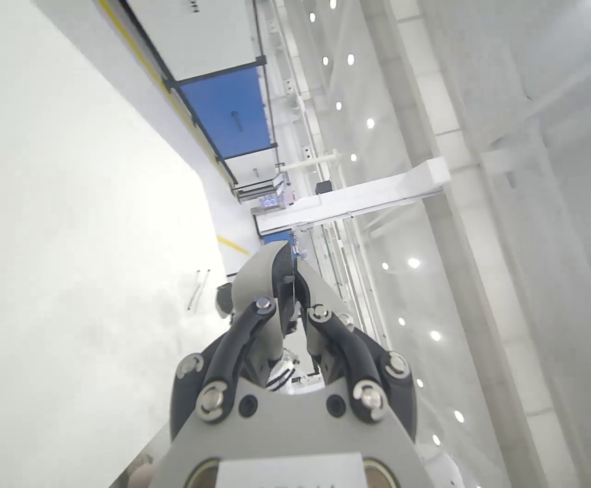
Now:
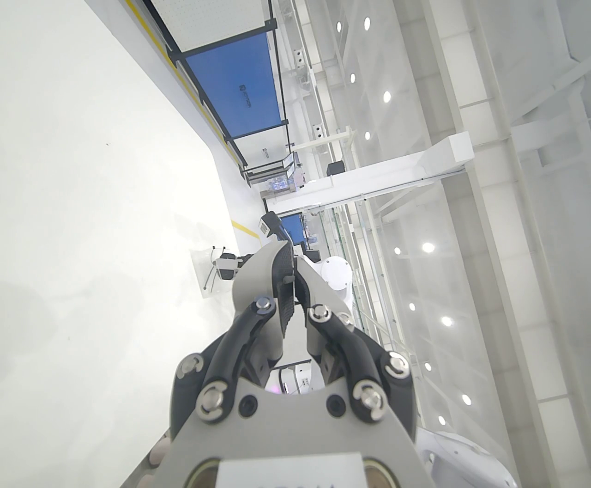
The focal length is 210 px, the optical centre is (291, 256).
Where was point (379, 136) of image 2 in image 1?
[364, 158]
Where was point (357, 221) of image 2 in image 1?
[345, 237]
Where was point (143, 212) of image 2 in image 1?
[134, 240]
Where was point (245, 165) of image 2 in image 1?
[236, 184]
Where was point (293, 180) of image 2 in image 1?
[283, 198]
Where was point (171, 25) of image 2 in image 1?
[167, 57]
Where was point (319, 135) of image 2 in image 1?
[308, 156]
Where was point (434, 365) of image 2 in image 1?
[425, 381]
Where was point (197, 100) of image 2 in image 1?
[190, 123]
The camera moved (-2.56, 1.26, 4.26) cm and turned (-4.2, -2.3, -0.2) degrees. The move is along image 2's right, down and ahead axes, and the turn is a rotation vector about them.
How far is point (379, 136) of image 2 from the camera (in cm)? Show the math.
Match in image 1: (364, 158)
Lens distortion: small
Corrected for the turn = (364, 158) rotated by (4.2, 2.3, 0.2) degrees = (377, 137)
Shift in x = 377 - 379 = -2 px, too small to triangulate
Estimated depth ≈ 372.3 cm
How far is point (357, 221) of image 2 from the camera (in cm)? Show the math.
Match in image 1: (345, 237)
Lens distortion: small
Corrected for the turn = (345, 237) rotated by (4.2, 2.3, 0.2) degrees = (355, 221)
Shift in x = 355 - 357 = -2 px, too small to triangulate
Estimated depth ≈ 501.7 cm
